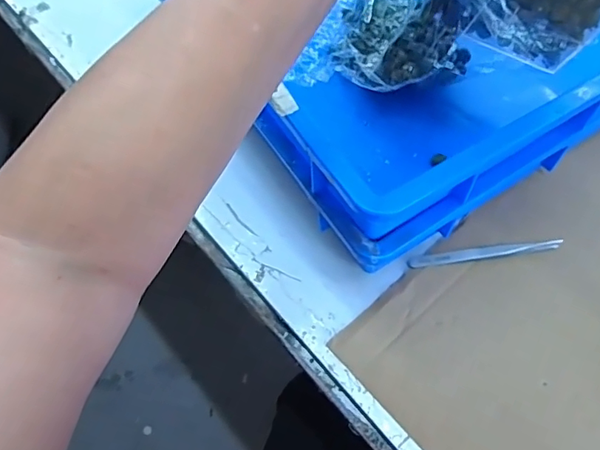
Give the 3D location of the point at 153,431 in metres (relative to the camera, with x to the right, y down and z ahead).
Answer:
(-0.321, 0.455, 1.127)

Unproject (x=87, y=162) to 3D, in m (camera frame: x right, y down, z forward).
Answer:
(-0.088, -0.026, 0.216)

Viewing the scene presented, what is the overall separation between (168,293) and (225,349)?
183mm

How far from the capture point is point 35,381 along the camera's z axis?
0.674ft

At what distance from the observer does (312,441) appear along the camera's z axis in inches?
21.61

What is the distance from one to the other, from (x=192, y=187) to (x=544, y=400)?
30.8 centimetres

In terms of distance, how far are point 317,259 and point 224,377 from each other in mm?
813

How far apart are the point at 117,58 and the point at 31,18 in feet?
1.455

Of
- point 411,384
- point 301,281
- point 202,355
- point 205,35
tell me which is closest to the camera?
point 205,35

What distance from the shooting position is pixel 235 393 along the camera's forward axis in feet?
3.826

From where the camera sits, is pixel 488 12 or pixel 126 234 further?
pixel 488 12

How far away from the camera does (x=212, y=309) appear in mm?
1170

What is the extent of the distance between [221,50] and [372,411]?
28.2 centimetres

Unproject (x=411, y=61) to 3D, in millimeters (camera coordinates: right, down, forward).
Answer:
(89, -130, 404)

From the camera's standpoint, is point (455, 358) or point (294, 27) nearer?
point (294, 27)

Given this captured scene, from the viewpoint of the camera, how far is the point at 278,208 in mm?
471

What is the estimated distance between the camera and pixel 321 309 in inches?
16.68

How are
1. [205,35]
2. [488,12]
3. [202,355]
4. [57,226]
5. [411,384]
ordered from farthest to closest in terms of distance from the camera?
1. [202,355]
2. [411,384]
3. [488,12]
4. [205,35]
5. [57,226]

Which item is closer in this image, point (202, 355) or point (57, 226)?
point (57, 226)

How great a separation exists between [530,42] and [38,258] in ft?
1.033

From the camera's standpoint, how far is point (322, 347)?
41.0cm

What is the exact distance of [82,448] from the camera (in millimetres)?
1067

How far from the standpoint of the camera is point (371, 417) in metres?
0.384
